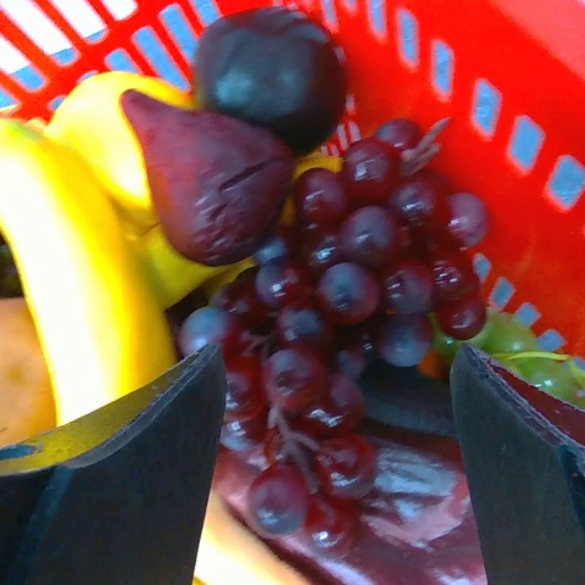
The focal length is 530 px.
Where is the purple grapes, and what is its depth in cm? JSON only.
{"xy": [341, 293], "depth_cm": 16.8}
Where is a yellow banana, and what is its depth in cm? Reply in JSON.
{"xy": [73, 256], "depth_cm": 16.8}
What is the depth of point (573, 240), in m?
0.16
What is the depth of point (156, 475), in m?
0.09
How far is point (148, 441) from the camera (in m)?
0.09
